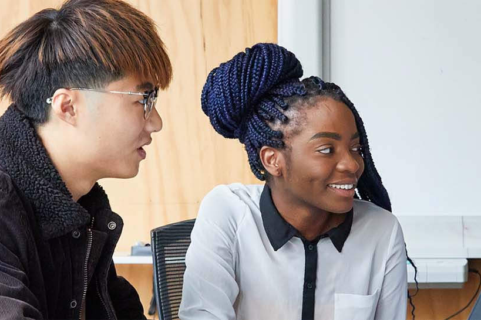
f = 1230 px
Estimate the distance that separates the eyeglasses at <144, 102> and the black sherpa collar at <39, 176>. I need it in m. Straight line: 0.17 m.
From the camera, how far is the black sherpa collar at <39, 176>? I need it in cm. Roughly 151 cm from the viewpoint.
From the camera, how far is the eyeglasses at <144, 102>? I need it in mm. Roughly 1598 mm.
